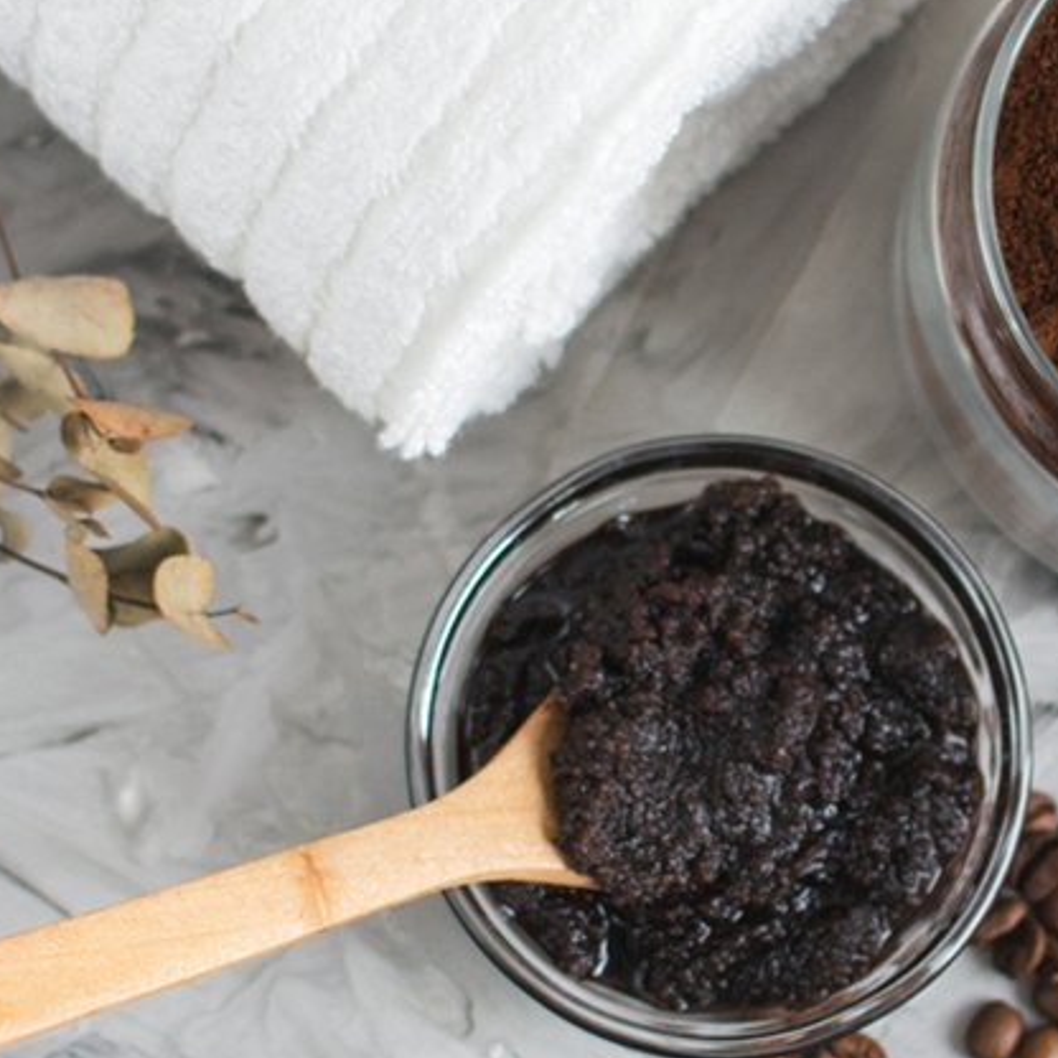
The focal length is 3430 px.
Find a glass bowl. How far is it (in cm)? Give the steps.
Location: (891, 550)
Edges: (596, 464), (891, 1008)
Apparent size = √((891 - 596)² + (1008 - 464)²) = 619 px
Real size ≈ 9.0 cm
Depth = focal length × real size / apparent size = 3430 × 9.0 / 619 = 49.9 cm
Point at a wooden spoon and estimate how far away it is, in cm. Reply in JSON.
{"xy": [219, 916], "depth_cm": 45.6}
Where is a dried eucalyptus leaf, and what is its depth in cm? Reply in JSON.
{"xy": [67, 314], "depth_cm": 45.7}
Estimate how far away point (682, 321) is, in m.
0.53
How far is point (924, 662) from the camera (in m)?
0.49
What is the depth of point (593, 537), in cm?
50.3
